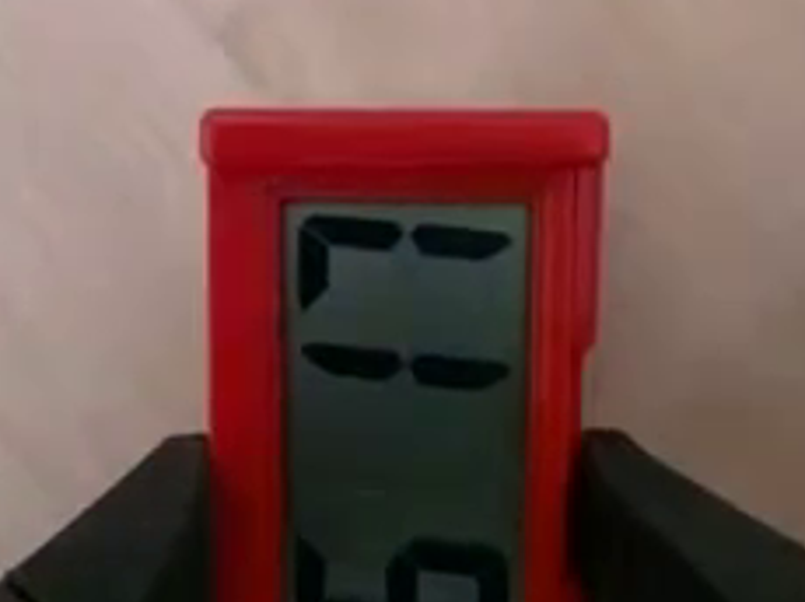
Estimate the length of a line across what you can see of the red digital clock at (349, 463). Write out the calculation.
True size ≈ 3.1 cm
Edge pixels: (211, 463), (568, 463)
Size in pixels = 568 − 211 = 357 px
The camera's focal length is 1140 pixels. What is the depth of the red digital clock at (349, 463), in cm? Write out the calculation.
Distance = focal length × true size / size in pixels = 1140 × 3.1 / 357 = 9.9 cm
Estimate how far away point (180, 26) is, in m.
0.12
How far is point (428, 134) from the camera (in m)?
0.09
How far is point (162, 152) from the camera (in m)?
0.12
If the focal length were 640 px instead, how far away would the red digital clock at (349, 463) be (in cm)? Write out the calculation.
Distance = focal length × true size / size in pixels = 640 × 3.1 / 357 = 5.6 cm
